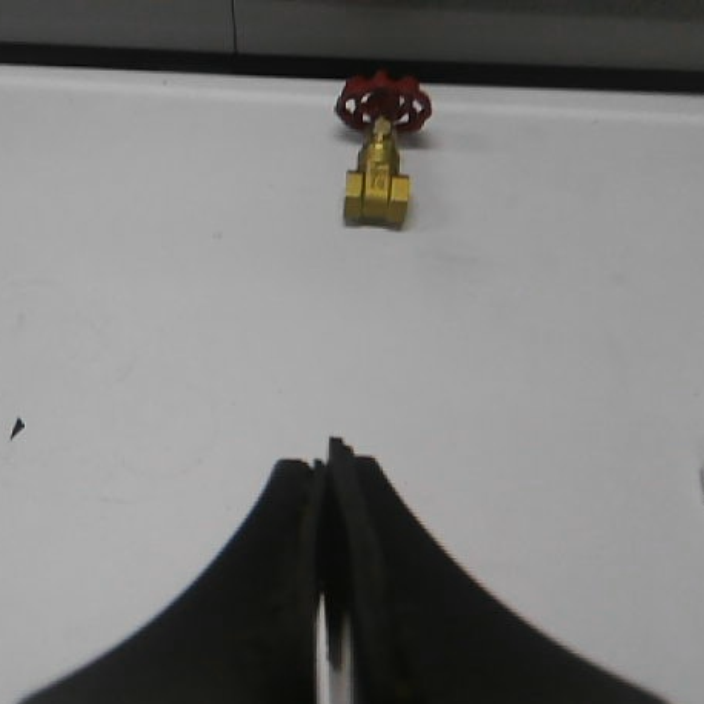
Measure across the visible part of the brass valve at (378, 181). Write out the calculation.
Real size ≈ 5.7 cm
Endpoints: (375, 222), (383, 117)
Size in the image = √((383 − 375)² + (222 − 117)²) = 105 px
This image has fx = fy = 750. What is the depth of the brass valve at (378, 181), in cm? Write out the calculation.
Distance = focal length × real size ÷ size in the image = 750 × 5.7 ÷ 105 = 40.7 cm
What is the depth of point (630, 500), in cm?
34.1
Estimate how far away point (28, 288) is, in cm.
38.8
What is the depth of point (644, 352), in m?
0.378
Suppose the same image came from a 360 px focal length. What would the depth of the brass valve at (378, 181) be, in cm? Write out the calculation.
Distance = focal length × real size ÷ size in the image = 360 × 5.7 ÷ 105 = 19.5 cm
